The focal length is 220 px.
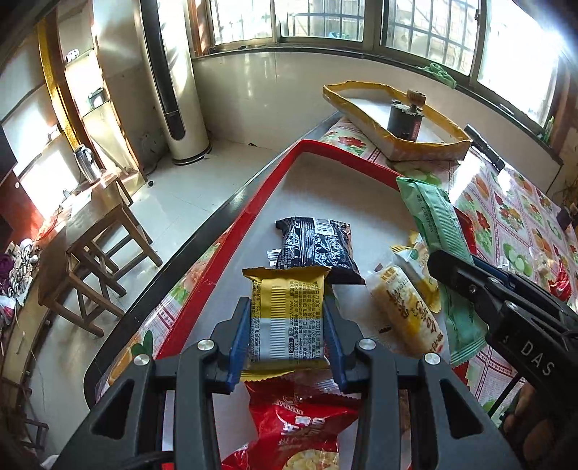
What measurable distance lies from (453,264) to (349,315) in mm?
80

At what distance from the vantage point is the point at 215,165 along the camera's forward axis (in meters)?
1.65

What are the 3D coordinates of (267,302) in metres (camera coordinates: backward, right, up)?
(-0.115, -0.010, -0.031)

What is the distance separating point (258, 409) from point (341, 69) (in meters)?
1.41

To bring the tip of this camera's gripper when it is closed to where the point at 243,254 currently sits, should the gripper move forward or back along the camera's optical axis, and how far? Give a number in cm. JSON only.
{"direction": "forward", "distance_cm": 3.0}

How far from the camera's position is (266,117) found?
1469mm

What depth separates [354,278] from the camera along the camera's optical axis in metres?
0.14

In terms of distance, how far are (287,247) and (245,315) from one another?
5.7 cm

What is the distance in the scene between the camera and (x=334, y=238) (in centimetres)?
15.6

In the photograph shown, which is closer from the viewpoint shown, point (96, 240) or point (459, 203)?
point (459, 203)

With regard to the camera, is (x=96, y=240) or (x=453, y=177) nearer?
(x=453, y=177)

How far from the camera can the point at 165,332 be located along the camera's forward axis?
0.491 feet

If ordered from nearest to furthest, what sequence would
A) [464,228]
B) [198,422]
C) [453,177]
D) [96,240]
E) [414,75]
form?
[198,422] < [464,228] < [453,177] < [414,75] < [96,240]

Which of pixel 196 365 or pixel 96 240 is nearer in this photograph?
pixel 196 365

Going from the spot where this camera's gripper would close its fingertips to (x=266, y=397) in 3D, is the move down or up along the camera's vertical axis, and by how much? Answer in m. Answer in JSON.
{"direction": "down", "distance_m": 0.052}

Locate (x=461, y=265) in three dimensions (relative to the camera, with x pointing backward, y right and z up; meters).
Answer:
(-0.098, 0.099, -0.012)

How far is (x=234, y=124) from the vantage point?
1632 millimetres

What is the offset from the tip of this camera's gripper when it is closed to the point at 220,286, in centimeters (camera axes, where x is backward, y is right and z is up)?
(-1.7, -4.6, 0.6)

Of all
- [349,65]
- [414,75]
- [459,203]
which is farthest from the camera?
[349,65]

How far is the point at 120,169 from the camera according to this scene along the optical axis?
141.1cm

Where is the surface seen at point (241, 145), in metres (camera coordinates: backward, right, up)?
(-1.805, -0.397, 0.880)

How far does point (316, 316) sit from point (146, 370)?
0.09m

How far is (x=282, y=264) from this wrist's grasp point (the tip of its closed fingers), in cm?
2.4

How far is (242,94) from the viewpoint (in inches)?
54.08

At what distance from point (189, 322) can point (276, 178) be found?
13.2 cm

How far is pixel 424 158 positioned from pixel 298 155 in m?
0.20

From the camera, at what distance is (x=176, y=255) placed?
0.23 metres
